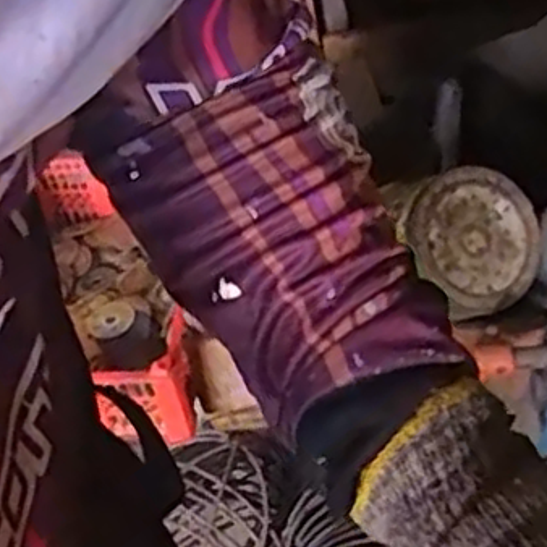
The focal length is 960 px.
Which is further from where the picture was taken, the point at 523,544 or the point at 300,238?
the point at 300,238

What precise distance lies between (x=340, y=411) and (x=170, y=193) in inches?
4.17

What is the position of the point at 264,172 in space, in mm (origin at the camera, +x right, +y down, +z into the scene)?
(-3, -36, 349)

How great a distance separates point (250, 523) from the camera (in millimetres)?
1209

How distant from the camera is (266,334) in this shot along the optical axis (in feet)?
1.152

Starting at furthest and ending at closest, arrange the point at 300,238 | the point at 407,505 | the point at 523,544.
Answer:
the point at 300,238, the point at 407,505, the point at 523,544

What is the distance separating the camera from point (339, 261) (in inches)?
13.46

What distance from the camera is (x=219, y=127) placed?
0.353 metres

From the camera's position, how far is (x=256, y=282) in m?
0.346

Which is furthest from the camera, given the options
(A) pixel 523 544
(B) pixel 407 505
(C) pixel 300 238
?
(C) pixel 300 238

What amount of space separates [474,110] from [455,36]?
15.1 centimetres

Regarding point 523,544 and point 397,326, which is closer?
point 523,544

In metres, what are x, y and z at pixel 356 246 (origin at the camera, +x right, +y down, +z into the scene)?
(0.030, -0.010, 0.347)

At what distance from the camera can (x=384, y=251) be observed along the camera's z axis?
34.8cm

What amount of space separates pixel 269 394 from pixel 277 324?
0.037 meters

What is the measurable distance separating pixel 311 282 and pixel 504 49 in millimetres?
1305

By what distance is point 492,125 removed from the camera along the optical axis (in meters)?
1.548

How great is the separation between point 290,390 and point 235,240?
5.8cm

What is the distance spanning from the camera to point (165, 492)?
0.506 m

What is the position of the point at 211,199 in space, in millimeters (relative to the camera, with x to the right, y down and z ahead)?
(-22, -27, 352)

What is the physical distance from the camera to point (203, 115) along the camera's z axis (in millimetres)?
353

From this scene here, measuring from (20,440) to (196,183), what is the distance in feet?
0.365

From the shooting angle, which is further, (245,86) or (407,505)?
(245,86)
